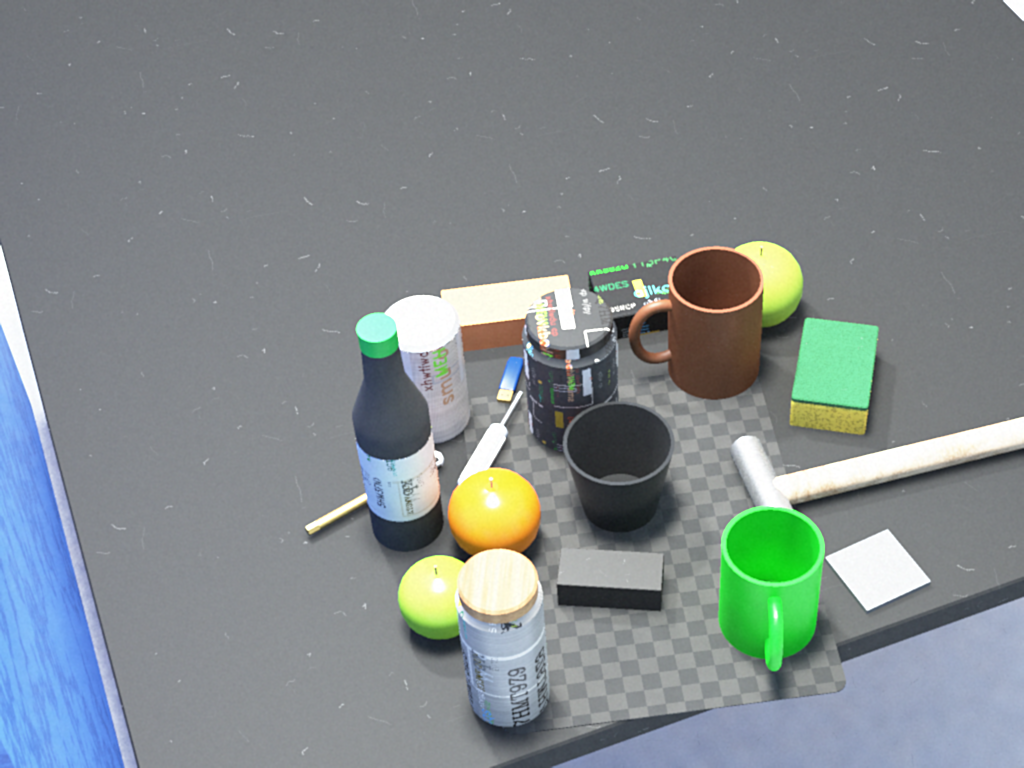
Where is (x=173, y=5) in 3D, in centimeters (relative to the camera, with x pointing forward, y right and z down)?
(202.6, -38.3, -42.9)

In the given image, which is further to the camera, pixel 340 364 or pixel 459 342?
pixel 340 364

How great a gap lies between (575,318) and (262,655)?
0.368 meters

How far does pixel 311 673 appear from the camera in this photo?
1.393 metres

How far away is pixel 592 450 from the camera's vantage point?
1484mm

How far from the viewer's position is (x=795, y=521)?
1359 mm

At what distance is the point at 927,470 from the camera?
148.4 centimetres

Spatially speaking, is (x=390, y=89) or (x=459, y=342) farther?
(x=390, y=89)

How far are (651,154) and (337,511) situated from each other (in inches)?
21.24

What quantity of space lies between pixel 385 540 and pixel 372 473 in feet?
0.276

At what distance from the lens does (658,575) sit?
55.22 inches

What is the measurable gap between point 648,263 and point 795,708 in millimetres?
699

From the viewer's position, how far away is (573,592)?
1408 mm

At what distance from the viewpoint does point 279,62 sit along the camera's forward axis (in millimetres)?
1940

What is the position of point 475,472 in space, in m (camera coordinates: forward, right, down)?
(1.449, -0.030, 0.072)

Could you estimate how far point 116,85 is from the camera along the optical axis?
75.94 inches

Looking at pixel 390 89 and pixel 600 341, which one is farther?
pixel 390 89
